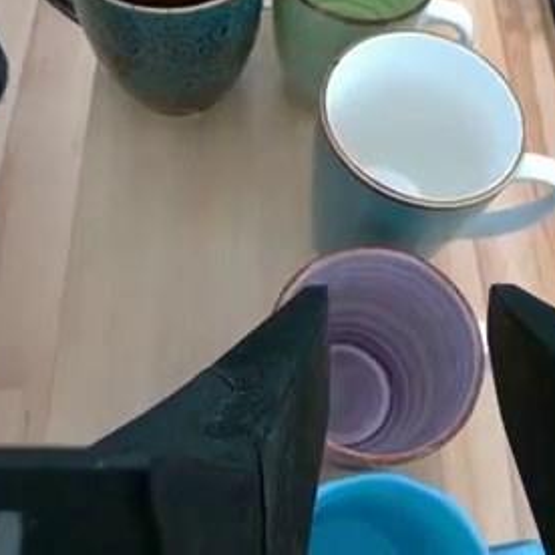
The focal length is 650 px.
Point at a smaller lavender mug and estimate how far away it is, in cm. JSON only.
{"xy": [407, 350], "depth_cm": 28.8}
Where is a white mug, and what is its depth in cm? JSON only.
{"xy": [421, 141], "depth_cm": 28.4}
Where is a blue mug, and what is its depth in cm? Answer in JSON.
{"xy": [385, 515], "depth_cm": 24.7}
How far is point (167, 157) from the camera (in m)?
0.386
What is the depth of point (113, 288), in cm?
34.4
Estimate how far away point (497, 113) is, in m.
0.294
